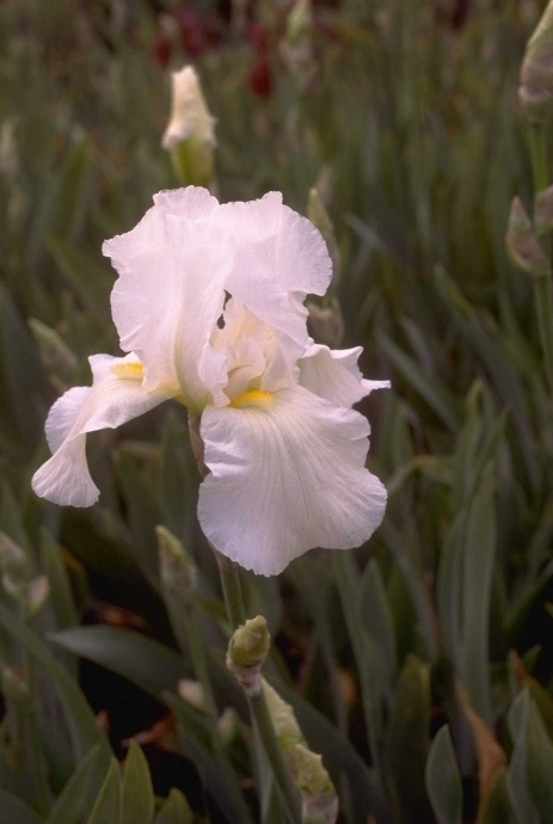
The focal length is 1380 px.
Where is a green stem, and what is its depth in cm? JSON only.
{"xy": [259, 698], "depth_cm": 51.9}
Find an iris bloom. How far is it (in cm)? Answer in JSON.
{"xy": [229, 380], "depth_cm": 52.0}
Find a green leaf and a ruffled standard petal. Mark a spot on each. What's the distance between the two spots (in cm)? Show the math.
Green leaf: pixel (478, 596), depth ≈ 72.0 cm
Ruffled standard petal: pixel (172, 291), depth ≈ 51.3 cm
Offset across the image ≈ 20.1 cm
Depth offset = 72.0 - 51.3 = 20.7 cm
Distance = sqrt(offset across the image^2 + depth offset^2) = sqrt(20.1^2 + 20.7^2) = 28.9 cm
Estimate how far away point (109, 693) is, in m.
0.916
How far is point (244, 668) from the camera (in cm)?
51.1
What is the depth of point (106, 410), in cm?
50.5
